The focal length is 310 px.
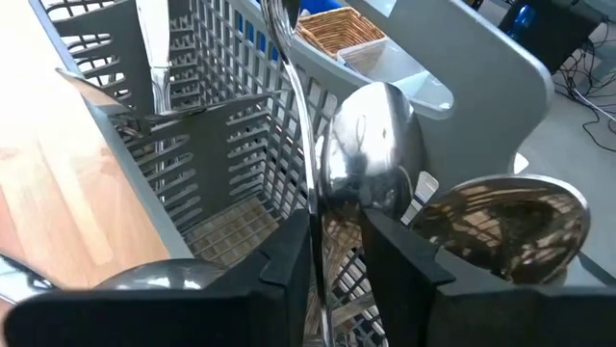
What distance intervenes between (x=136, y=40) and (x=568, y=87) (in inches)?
109.45

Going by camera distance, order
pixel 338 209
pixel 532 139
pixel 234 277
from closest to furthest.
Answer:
pixel 234 277 → pixel 338 209 → pixel 532 139

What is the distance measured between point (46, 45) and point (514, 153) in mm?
460

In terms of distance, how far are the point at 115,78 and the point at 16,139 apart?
4.44 inches

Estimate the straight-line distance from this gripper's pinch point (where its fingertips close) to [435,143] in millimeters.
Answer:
48

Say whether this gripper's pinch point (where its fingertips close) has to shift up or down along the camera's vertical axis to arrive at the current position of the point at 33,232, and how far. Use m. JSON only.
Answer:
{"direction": "down", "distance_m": 0.026}

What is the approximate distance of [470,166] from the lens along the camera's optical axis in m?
0.109

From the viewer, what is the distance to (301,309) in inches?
3.31

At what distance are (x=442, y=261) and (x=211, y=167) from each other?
0.174m

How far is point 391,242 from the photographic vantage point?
7.9cm

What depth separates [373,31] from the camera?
1764 mm

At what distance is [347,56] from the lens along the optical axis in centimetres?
152.4

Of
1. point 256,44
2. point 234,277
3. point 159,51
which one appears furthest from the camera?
point 159,51

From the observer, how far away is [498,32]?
8.6cm

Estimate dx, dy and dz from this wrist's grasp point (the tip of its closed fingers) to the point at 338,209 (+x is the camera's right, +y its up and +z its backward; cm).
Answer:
(0.1, 0.4, -1.0)

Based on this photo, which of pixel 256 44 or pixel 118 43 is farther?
pixel 118 43

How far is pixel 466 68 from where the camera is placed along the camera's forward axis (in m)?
0.095

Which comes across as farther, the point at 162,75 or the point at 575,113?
the point at 575,113

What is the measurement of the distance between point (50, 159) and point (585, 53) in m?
2.881

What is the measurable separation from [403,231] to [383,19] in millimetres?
76

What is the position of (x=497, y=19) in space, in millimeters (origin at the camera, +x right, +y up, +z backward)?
(1625, 1294, -2654)

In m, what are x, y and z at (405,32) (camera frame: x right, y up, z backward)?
(0.034, 0.048, -0.107)

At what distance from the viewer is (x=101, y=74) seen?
0.744ft

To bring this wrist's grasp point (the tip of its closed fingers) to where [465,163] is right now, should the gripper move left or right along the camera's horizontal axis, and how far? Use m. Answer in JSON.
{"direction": "right", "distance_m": 0.045}

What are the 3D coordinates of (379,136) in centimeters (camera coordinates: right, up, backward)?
(2.6, 1.3, -11.4)

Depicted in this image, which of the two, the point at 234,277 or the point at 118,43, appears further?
the point at 118,43

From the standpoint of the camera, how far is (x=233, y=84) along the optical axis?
227mm
